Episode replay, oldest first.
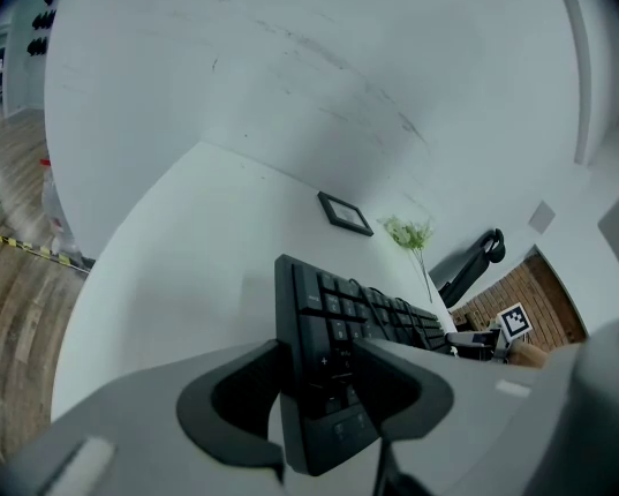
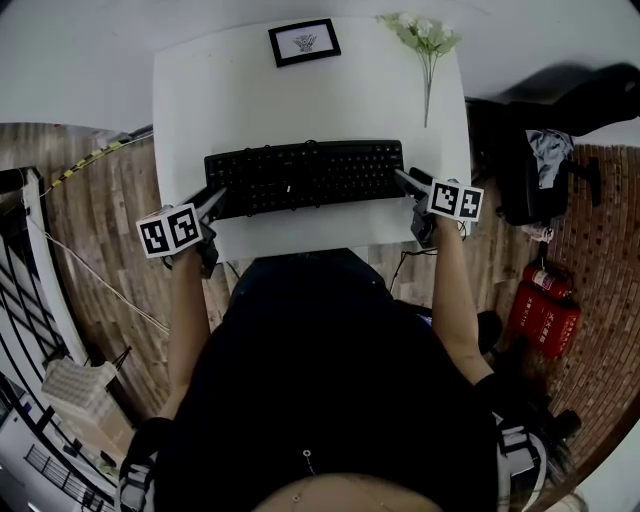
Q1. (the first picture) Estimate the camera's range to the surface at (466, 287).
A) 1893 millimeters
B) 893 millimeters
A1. B) 893 millimeters

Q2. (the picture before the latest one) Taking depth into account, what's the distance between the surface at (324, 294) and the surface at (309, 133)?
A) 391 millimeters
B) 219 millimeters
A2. A) 391 millimeters

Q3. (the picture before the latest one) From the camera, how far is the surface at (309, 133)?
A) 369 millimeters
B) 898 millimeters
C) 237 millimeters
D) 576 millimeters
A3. A) 369 millimeters

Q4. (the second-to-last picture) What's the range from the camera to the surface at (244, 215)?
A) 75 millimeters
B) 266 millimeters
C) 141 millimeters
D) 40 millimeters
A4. B) 266 millimeters

